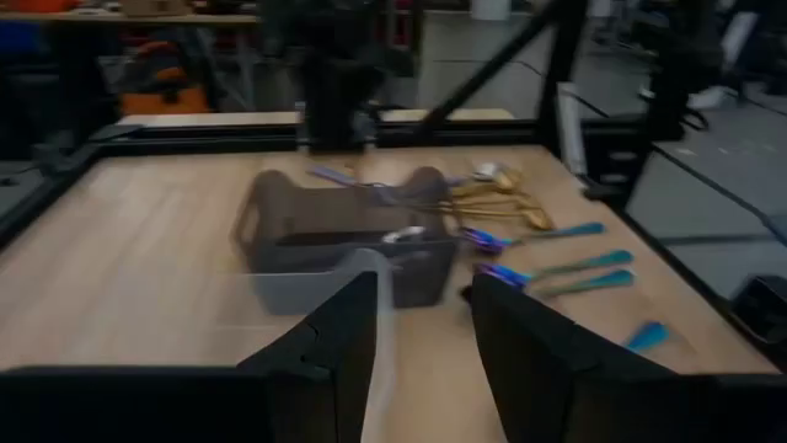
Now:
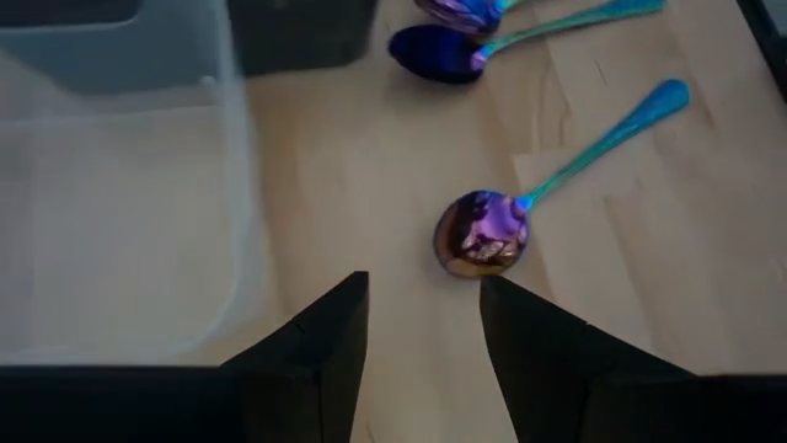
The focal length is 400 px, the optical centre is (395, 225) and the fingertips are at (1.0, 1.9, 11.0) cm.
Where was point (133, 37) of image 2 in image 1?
[327, 281]
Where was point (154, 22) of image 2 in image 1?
[343, 274]
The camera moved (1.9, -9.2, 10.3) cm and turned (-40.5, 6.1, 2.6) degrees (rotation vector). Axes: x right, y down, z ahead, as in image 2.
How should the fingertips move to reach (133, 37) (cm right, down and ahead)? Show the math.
In image 1: (327, 281)
Lens distortion: small
With the camera's turn undone = (327, 281) rotated by (40.5, -6.1, -2.6) degrees = (260, -28)
Parallax in x = 260 - 133 = 127 px
Pixels from centre = 260 - 395 = -135 px
Depth = (focal length * move right - pixels from centre * move ahead) / parallax = (400 * 1.9 - (-135) * 10.3) / 127 = (760 - (-1390.5)) / 127 = 2150.5 / 127 = 16.9 cm
Right of the camera: about -11.3 cm
Down from the camera: about -8.0 cm
Offset = (right, down, depth) - fingertips = (-11.3, -8.0, 16.9) - (1.0, 1.9, 11.0) = (-12.3, -9.9, 5.9) cm
Between the fingers? no
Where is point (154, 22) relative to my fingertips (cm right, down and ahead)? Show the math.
In image 1: (343, 274)
Lens distortion: small
With the camera's turn undone = (343, 274) rotated by (40.5, -6.1, -2.6) degrees = (278, -38)
Parallax in x = 278 - 154 = 124 px
Pixels from centre = 278 - 395 = -117 px
Depth = (focal length * move right - pixels from centre * move ahead) / parallax = (400 * 1.9 - (-117) * 10.3) / 124 = (760 - (-1205.1)) / 124 = 1965.1 / 124 = 15.8 cm
Right of the camera: about -9.7 cm
Down from the camera: about -8.1 cm
Offset = (right, down, depth) - fingertips = (-9.7, -8.1, 15.8) - (1.0, 1.9, 11.0) = (-10.7, -10.0, 4.8) cm
Between the fingers? no
